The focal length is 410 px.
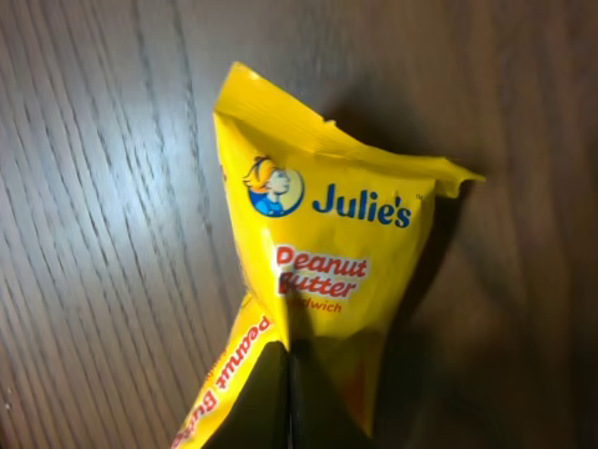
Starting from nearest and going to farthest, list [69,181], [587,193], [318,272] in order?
[318,272] < [587,193] < [69,181]

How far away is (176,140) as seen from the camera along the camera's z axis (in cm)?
12.7

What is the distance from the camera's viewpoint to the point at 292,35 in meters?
0.117

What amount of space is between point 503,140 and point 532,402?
7.6cm

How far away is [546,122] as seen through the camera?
0.109m

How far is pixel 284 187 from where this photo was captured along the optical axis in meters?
0.086

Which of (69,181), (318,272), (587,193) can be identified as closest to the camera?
(318,272)

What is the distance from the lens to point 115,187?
0.437 ft

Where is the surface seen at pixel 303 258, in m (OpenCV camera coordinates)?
(0.001, 0.007, 0.086)

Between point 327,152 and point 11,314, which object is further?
point 11,314

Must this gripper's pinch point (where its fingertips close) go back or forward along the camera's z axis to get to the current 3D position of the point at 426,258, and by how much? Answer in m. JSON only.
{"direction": "forward", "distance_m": 0.025}

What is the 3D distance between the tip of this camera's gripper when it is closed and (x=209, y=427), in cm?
2.3

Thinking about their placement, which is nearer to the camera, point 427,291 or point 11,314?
point 427,291

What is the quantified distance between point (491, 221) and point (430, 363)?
0.151 feet

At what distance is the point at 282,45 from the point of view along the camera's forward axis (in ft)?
0.385

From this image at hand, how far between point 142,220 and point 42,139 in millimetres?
46

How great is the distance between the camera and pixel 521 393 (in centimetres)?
12.1

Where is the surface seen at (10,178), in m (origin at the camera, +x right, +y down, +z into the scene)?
(-0.103, -0.016, 0.140)

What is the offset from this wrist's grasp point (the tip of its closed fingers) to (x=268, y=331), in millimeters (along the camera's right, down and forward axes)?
(-3, -10, 0)

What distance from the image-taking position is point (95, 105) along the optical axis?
0.130 metres

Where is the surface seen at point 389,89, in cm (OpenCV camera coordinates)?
(2.5, -3.8, 11.4)

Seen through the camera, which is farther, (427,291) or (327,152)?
(427,291)

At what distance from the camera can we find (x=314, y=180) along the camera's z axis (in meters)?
0.087

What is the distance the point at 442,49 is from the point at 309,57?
37 mm

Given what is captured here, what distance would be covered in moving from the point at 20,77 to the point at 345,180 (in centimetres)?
12.2

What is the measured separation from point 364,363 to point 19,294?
130 mm

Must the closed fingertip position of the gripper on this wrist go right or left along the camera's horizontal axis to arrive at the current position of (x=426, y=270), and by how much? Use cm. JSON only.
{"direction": "right", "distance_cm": 4.1}
